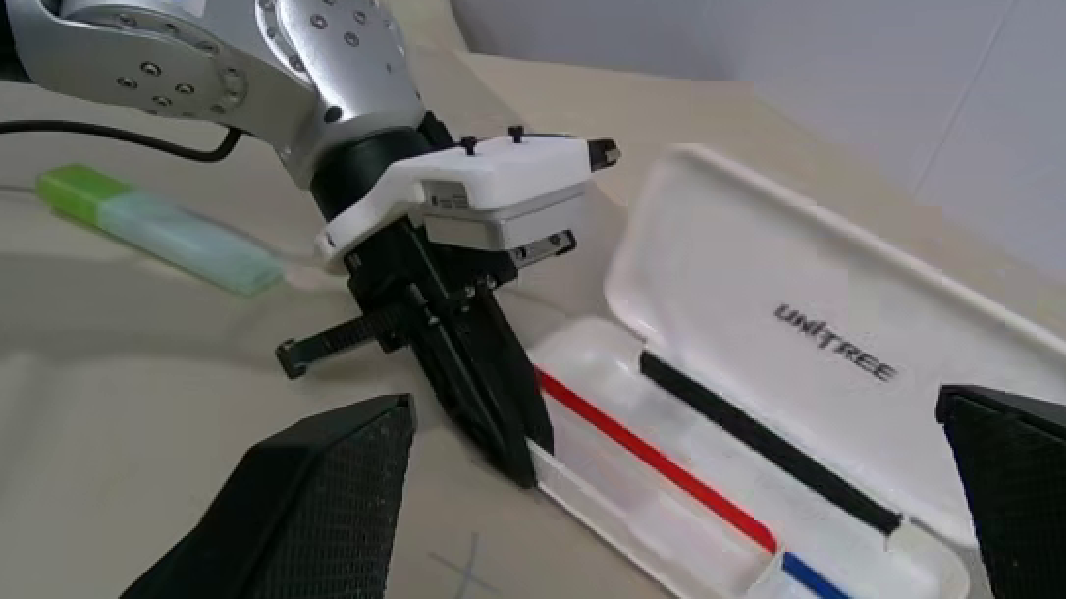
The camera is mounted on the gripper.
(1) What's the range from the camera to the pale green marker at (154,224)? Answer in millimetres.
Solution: 338mm
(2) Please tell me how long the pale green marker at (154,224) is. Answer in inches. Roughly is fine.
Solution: 4in
